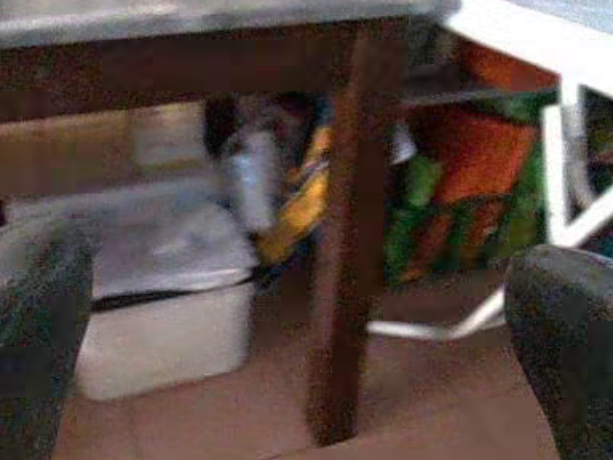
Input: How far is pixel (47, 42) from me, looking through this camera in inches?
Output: 20.8 inches
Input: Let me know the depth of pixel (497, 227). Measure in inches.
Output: 51.3 inches
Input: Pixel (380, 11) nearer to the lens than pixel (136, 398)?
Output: yep
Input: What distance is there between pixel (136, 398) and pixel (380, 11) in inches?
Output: 30.6 inches
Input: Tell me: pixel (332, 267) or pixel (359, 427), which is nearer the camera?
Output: pixel (332, 267)
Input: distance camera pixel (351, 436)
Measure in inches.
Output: 41.5 inches
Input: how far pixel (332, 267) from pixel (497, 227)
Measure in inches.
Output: 22.6 inches
